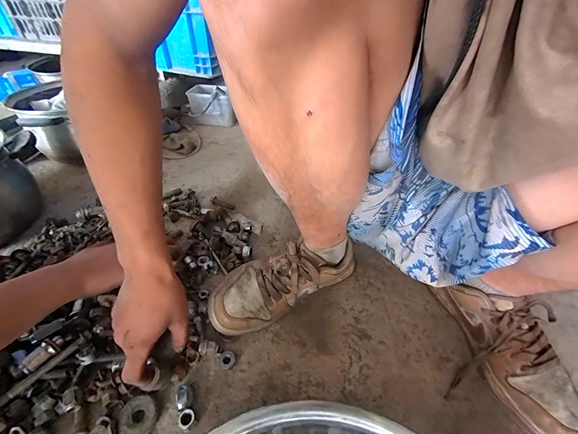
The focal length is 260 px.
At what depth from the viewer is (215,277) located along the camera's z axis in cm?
48.0

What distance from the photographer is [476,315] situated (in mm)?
367

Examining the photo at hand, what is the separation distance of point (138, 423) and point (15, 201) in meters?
0.495

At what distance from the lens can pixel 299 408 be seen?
24.1cm

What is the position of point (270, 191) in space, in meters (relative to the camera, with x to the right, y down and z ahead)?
(-0.047, -0.064, 0.658)

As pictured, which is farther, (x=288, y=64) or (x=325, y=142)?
(x=325, y=142)

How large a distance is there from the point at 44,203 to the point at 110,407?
51.2 cm

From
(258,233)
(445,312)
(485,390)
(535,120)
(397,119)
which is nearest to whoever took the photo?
(535,120)

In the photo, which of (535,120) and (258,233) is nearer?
(535,120)

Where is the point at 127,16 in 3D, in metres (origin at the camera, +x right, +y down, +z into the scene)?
(-0.111, -0.138, 0.181)

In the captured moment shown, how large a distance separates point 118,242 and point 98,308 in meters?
0.189

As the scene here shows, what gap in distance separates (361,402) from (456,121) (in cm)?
35.3

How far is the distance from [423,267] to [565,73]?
27.5cm

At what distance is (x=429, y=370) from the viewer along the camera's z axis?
14.96 inches

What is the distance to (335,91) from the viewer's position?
0.517 ft

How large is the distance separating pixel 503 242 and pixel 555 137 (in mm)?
111

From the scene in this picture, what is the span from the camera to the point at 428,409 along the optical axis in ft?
1.127

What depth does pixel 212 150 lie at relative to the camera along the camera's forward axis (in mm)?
817

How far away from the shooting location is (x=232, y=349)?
390 mm

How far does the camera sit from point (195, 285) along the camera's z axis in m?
0.466

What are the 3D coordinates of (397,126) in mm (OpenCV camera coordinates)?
(82, -68, 198)

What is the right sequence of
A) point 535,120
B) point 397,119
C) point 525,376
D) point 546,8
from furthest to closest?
point 525,376, point 397,119, point 535,120, point 546,8

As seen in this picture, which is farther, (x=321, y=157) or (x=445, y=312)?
(x=445, y=312)
